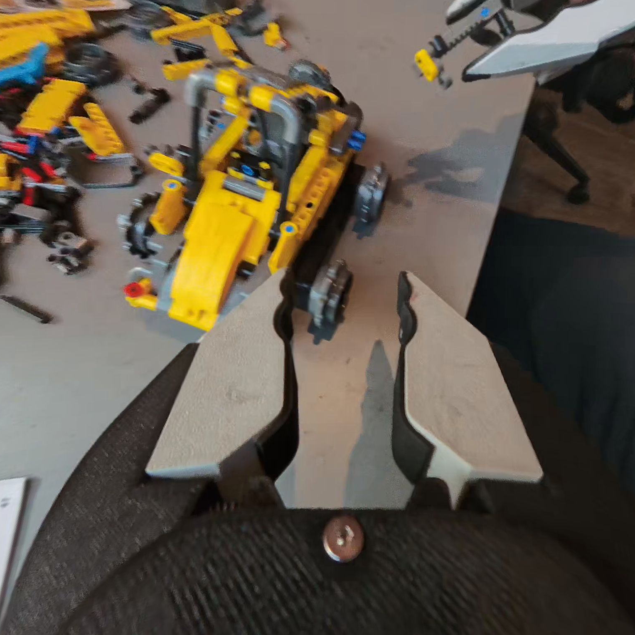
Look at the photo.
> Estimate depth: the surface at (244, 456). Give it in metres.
Its depth is about 0.068 metres.
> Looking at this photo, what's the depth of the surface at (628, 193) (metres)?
About 1.125 metres.
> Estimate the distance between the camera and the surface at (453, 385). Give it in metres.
0.078 metres.
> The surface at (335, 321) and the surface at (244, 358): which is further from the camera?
The surface at (335, 321), I'd say.
